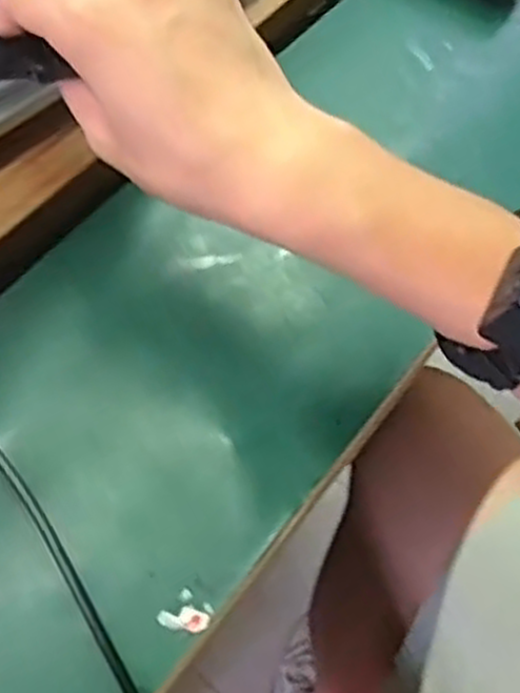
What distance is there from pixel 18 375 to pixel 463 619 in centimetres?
29.0

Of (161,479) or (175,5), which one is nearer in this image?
(175,5)

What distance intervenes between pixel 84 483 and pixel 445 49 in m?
0.34

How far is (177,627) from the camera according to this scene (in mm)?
335

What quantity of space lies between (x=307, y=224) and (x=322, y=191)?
13 millimetres

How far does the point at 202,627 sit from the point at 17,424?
128 mm

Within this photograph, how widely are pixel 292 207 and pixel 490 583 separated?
300 mm

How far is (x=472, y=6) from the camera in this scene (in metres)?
0.51

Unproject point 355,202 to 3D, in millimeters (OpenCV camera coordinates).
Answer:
(34, -52, 290)

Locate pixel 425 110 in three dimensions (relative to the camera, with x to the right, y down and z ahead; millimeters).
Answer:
(99, -140, 476)

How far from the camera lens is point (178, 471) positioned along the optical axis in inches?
14.00

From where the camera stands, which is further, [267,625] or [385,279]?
[267,625]

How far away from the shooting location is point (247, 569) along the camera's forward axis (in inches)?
13.61

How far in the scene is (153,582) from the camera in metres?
0.34

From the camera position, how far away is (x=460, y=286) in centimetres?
29.3

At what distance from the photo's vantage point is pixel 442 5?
20.03 inches

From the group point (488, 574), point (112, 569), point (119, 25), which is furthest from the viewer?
point (488, 574)

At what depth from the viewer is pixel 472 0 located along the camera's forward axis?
0.51 metres

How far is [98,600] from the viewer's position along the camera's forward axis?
335 mm

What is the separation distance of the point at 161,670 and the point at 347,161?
0.20 meters

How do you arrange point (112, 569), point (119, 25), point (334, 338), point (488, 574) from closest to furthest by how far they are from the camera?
point (119, 25)
point (112, 569)
point (334, 338)
point (488, 574)

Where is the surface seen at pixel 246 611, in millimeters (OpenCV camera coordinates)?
(-15, 313, 1017)
